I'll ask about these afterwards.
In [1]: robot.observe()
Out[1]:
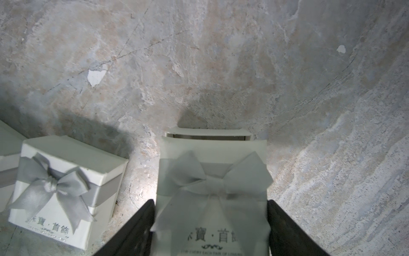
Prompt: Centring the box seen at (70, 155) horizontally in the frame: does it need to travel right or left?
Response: right

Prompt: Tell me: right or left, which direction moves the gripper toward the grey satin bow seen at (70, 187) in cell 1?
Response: left

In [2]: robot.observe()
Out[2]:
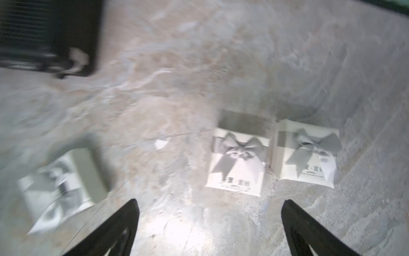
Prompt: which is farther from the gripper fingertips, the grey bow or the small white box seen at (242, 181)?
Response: grey bow

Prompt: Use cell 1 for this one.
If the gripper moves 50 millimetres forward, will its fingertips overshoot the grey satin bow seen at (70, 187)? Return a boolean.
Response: True

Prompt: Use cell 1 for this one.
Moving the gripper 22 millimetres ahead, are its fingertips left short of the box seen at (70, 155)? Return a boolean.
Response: True

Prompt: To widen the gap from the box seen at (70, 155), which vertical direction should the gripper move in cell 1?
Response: down

